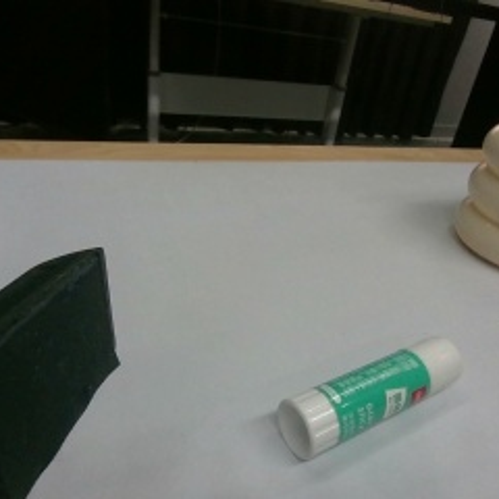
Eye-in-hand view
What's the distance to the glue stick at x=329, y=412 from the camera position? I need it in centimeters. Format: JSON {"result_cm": 18.1}
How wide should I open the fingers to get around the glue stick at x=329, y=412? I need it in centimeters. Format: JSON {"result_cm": 2.3}
